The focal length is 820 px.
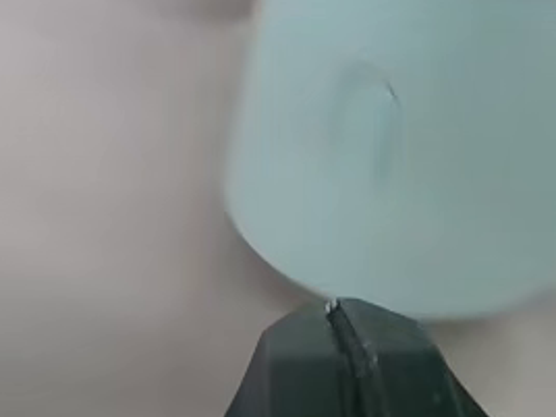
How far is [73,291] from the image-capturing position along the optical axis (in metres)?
0.20

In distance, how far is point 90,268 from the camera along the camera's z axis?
8.06 inches

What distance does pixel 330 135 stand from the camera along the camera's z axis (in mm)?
170

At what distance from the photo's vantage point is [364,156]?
0.17m

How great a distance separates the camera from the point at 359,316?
8.2 cm

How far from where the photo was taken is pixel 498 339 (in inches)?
7.59
